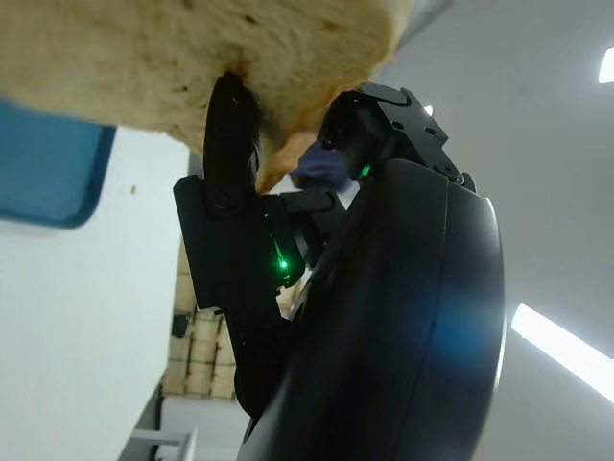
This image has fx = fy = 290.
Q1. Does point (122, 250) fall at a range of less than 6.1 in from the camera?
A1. no

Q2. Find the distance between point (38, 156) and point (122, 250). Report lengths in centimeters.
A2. 18 cm

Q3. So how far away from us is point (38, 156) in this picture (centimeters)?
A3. 20 cm

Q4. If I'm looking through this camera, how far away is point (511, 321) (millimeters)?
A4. 2136 mm

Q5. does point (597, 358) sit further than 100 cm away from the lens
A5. yes

